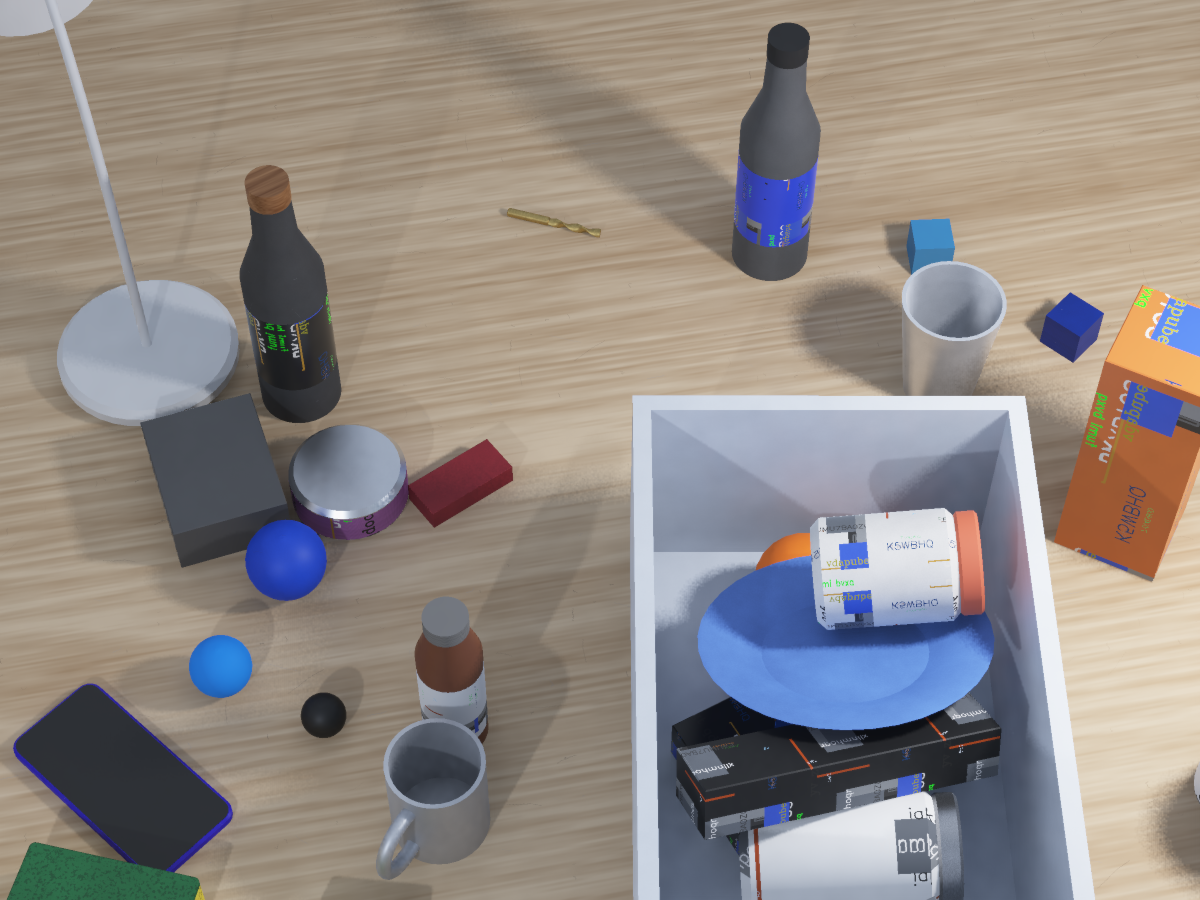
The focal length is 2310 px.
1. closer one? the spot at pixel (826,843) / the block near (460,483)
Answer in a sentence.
The nearer to the camera, of the spot at pixel (826,843) and the block near (460,483), is the spot at pixel (826,843).
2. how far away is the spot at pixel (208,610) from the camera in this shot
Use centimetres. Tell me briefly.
The spot at pixel (208,610) sits 163 cm from the camera.
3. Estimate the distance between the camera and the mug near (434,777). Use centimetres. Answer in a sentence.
The z-distance from the camera to the mug near (434,777) is 155 cm.
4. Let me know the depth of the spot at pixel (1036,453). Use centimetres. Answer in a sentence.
In this image, the depth of the spot at pixel (1036,453) is roughly 172 cm.
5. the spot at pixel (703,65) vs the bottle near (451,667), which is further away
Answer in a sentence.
Between the spot at pixel (703,65) and the bottle near (451,667), the object deeper in the scene is the spot at pixel (703,65).
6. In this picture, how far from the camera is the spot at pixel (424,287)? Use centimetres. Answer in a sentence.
In camera coordinates, the spot at pixel (424,287) has a depth of 181 cm.
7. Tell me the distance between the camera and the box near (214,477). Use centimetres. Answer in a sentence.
Along the camera's viewing axis, the box near (214,477) is 165 cm out.
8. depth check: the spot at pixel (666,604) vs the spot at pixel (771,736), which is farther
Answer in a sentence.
Measured from the camera, the farther of the spot at pixel (666,604) and the spot at pixel (771,736) is the spot at pixel (666,604).
